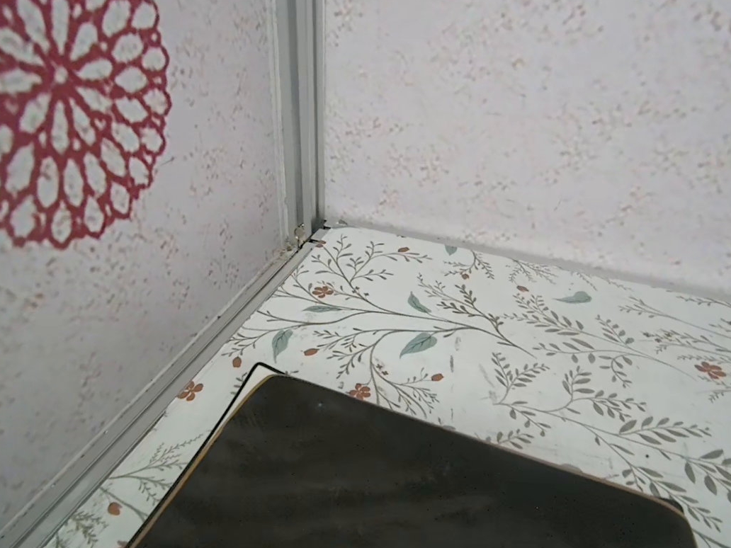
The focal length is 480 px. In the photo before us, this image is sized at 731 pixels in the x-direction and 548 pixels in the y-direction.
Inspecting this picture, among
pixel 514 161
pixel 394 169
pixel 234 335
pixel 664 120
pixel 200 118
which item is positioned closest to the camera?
pixel 234 335

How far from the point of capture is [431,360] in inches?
12.51

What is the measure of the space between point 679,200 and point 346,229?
27.1cm

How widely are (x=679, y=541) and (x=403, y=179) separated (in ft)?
1.17

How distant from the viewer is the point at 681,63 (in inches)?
14.81

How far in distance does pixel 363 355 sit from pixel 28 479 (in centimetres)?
22.2

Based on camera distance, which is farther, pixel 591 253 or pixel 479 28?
pixel 591 253

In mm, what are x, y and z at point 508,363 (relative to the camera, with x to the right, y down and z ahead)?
(91, 56, 319)

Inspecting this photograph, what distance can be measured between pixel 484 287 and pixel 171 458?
0.26 metres

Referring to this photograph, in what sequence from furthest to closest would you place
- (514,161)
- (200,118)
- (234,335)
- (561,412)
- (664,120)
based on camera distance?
(514,161) > (664,120) > (200,118) > (234,335) > (561,412)

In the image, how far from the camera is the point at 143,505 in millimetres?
221

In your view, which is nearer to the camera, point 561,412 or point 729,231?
point 561,412

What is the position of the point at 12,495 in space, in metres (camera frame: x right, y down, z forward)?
(-0.211, 0.124, 0.252)

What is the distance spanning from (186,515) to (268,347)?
5.60 inches

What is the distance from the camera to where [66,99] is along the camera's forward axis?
256mm

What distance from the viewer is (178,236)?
35.9 cm

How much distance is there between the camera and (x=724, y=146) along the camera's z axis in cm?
38.8

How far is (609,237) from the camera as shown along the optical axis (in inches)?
17.38

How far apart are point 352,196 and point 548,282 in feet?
0.69

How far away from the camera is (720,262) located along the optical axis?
16.55 inches

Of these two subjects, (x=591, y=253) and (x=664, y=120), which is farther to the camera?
(x=591, y=253)

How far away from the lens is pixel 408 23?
42.2 cm

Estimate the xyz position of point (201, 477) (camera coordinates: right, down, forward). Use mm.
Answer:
(-75, 87, 202)
